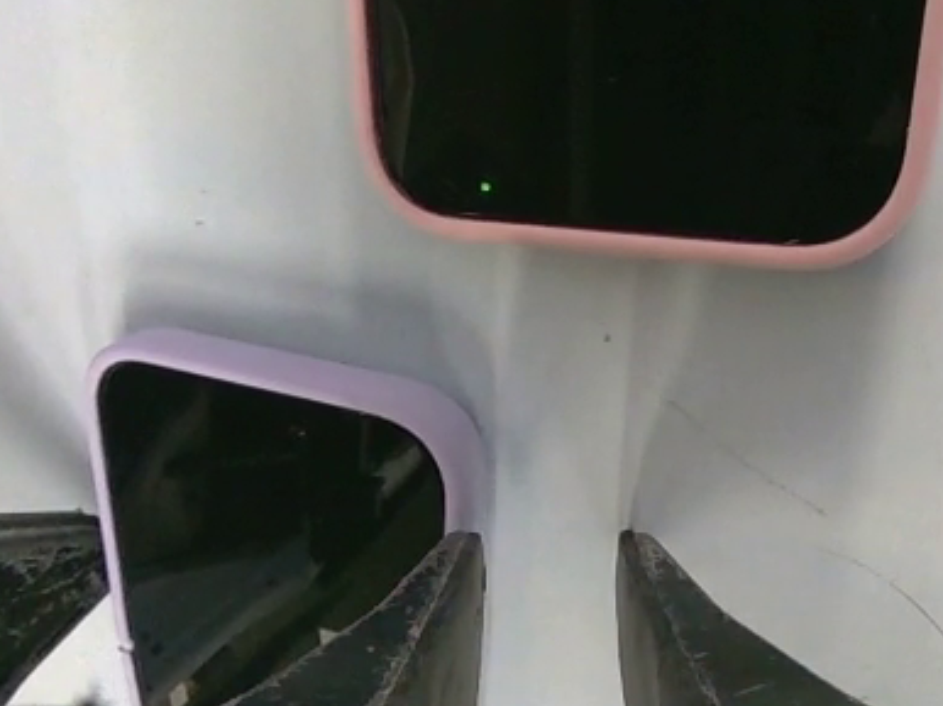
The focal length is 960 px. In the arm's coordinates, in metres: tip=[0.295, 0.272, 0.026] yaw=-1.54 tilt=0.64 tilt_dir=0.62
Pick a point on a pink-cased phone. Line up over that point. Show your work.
Pink-cased phone: pixel (856, 238)
Where the gripper would land: (563, 511)
Gap right in the picture ≈ 0.043 m
Gap up in the picture ≈ 0.050 m
Picture right, in the arm's axes = (cos(yaw), sin(yaw)) = (cos(-1.54), sin(-1.54)) = (0.031, -1.000)
Picture up, in the arm's axes = (-sin(yaw), cos(yaw)) = (1.000, 0.031)
Move = gap right × picture right + gap up × picture up = 0.043 × (0.031, -1.000) + 0.050 × (1.000, 0.031) = (0.051, -0.041) m
Goal = tip + move = (0.295, 0.272) + (0.051, -0.041) = (0.346, 0.231) m
Distance to move = √(0.051² + (-0.041)²) = 0.065 m
Lined up to begin with (within 0.02 m)? 0.065 ≥ 0.02, so no
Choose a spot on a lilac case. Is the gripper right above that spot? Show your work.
Lilac case: pixel (401, 401)
Where the gripper would land: (563, 511)
Gap right in the picture ≈ -0.026 m
Gap up in the picture ≈ 0.019 m
Picture right, in the arm's axes = (cos(yaw), sin(yaw)) = (cos(-1.54), sin(-1.54)) = (0.031, -1.000)
Picture up, in the arm's axes = (-sin(yaw), cos(yaw)) = (1.000, 0.031)
Move = gap right × picture right + gap up × picture up = -0.026 × (0.031, -1.000) + 0.019 × (1.000, 0.031) = (0.018, 0.027) m
Goal = tip + move = (0.295, 0.272) + (0.018, 0.027) = (0.313, 0.299) m
Distance to move = √(0.018² + 0.027²) = 0.032 m
Lined up (within 0.02 m)? 0.032 ≥ 0.02, so no
